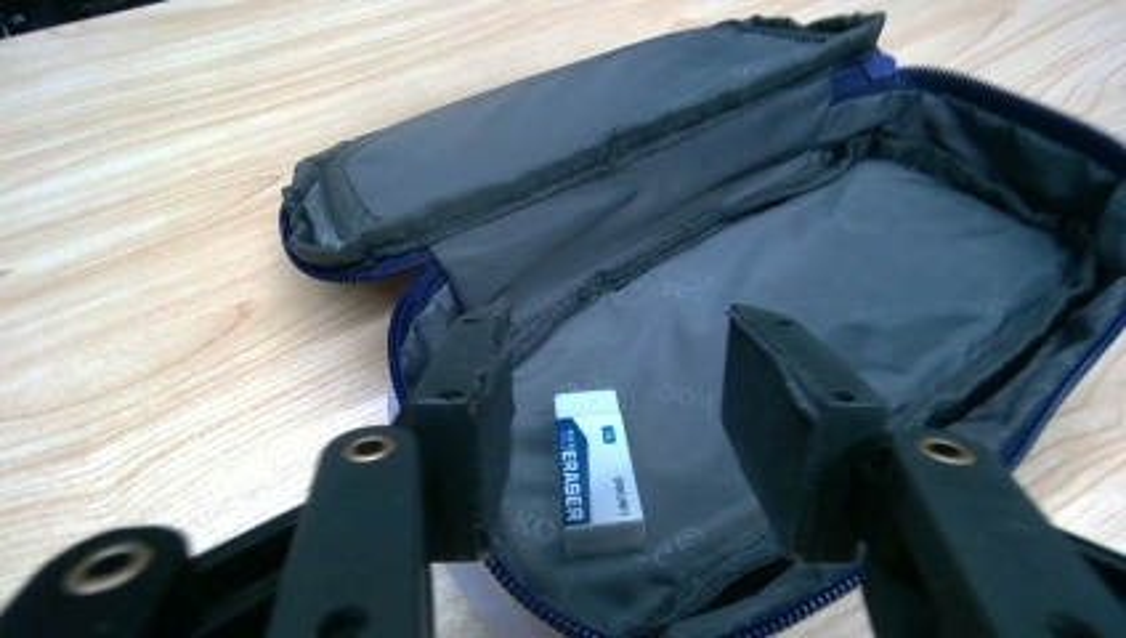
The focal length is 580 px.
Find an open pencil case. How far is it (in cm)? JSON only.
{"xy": [851, 253], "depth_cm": 19.5}
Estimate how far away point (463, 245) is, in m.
0.165
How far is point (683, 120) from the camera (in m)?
0.178
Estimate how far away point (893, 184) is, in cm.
21.2
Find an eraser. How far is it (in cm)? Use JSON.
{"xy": [598, 469], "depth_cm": 14.1}
